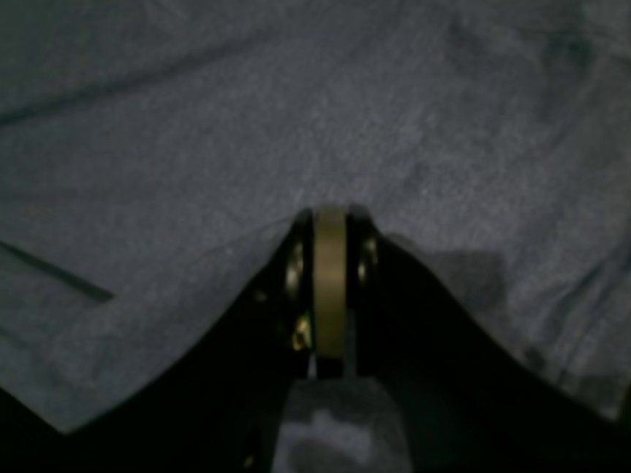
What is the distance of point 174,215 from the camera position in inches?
9.74

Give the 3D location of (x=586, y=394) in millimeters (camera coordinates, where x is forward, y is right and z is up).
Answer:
(186, 133, -77)

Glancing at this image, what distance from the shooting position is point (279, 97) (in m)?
0.267

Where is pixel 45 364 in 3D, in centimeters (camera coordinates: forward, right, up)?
(22.9, -14.9, -7.1)

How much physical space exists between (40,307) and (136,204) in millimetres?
80

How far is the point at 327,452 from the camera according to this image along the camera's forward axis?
193 mm

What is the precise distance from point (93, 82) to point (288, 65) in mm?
138

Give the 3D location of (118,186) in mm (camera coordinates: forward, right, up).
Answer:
(259, -123, 31)

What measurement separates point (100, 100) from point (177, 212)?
0.108 meters

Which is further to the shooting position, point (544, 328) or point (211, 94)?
point (211, 94)

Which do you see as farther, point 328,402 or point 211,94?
point 211,94

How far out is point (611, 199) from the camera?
21.7 cm

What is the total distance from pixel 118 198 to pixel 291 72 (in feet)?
0.454

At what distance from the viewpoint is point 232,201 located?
0.805ft

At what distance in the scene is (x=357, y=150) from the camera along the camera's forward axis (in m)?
0.247

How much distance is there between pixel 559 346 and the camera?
0.195 meters

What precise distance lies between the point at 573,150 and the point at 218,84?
23.0cm

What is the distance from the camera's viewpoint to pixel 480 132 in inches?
9.47

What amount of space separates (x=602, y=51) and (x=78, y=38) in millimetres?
366

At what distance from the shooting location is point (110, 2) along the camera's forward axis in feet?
1.028
